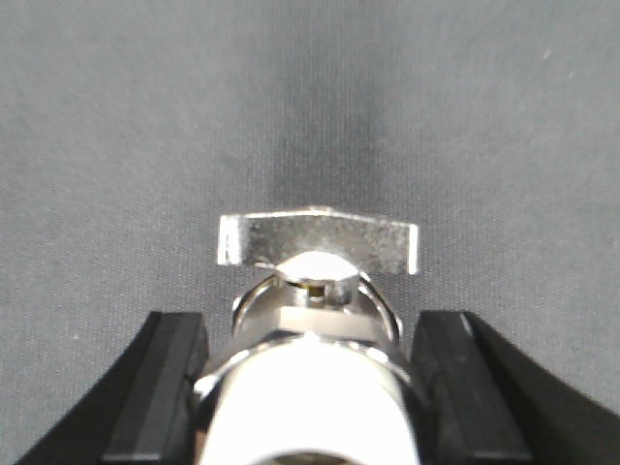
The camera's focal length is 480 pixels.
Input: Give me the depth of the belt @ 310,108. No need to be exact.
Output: About 25 cm
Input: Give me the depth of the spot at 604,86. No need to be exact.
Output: About 25 cm
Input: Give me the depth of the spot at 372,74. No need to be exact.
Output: About 26 cm
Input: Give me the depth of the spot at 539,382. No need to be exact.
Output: About 8 cm
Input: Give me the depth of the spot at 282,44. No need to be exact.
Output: About 25 cm
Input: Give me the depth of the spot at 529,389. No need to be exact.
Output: About 8 cm
